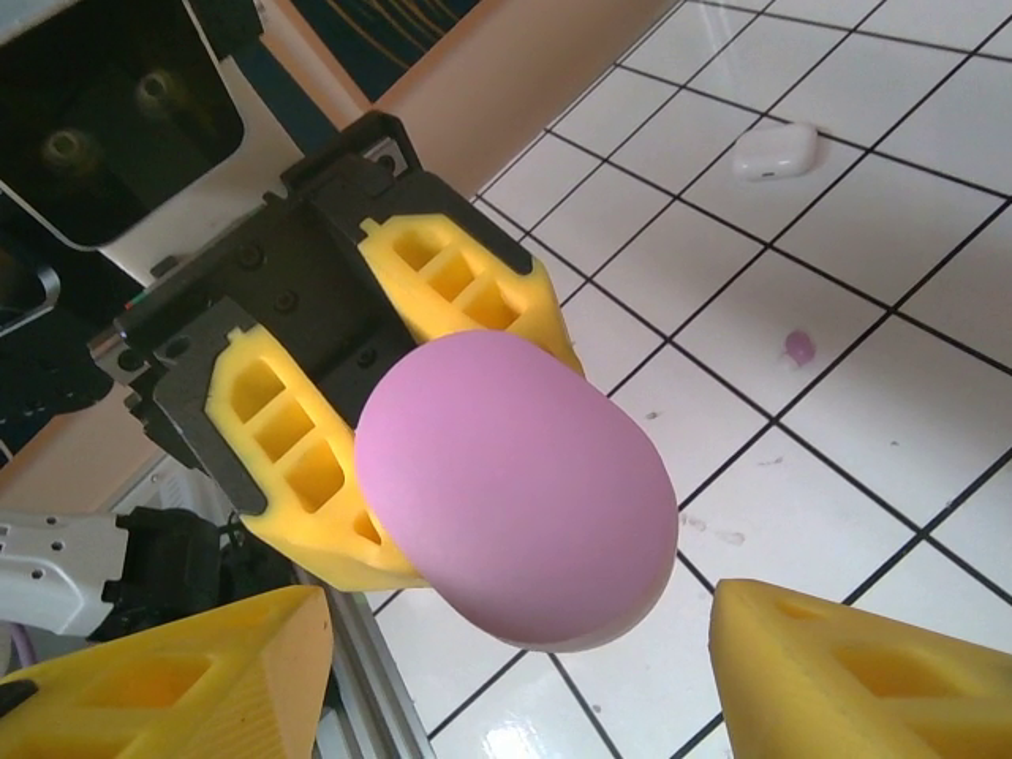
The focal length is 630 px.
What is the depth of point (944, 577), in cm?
30.7
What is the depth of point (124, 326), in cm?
13.8
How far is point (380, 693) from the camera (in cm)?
42.8
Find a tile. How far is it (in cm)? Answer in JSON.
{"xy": [911, 415], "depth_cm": 35.0}
